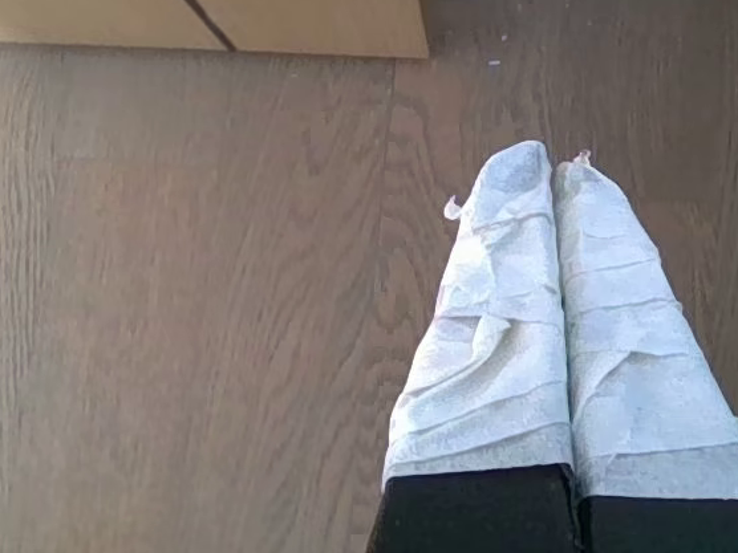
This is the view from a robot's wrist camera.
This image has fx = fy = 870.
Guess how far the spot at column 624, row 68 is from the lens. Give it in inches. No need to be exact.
27
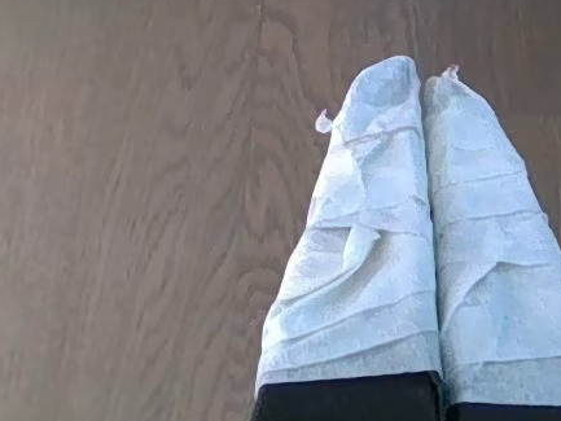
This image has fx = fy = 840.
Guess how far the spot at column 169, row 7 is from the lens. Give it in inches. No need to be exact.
27
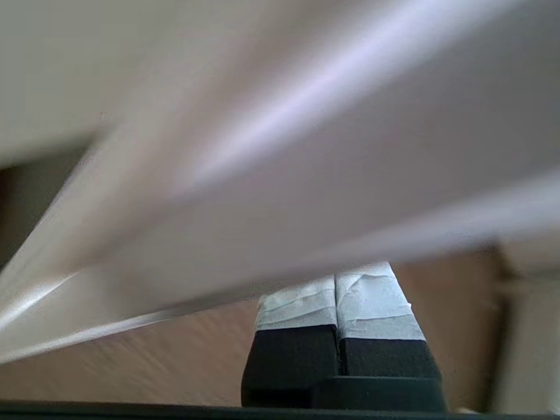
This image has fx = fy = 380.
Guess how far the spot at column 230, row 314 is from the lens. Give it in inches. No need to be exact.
35
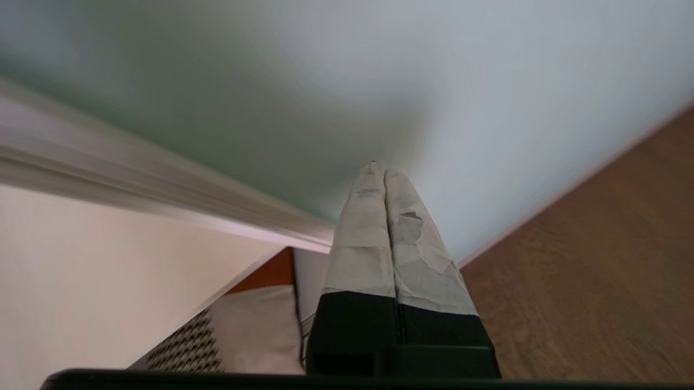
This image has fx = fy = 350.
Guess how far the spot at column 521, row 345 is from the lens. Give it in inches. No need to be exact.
30
